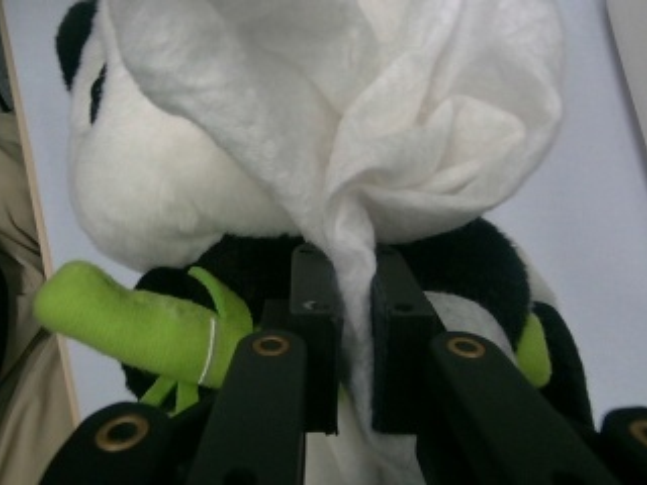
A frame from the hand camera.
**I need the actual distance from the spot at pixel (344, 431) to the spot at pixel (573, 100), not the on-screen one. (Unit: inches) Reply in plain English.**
roughly 10 inches

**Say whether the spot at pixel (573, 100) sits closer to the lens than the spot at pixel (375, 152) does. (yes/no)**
No.

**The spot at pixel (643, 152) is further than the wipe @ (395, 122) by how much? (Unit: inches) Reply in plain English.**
7 inches farther.

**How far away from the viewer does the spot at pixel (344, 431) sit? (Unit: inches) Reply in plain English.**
About 3 inches from the camera.

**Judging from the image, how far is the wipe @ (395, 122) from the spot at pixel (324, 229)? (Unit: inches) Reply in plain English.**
About 1 inch apart.

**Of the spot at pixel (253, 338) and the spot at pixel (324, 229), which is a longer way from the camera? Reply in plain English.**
The spot at pixel (324, 229).

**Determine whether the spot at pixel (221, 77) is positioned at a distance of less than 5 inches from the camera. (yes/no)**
Yes.

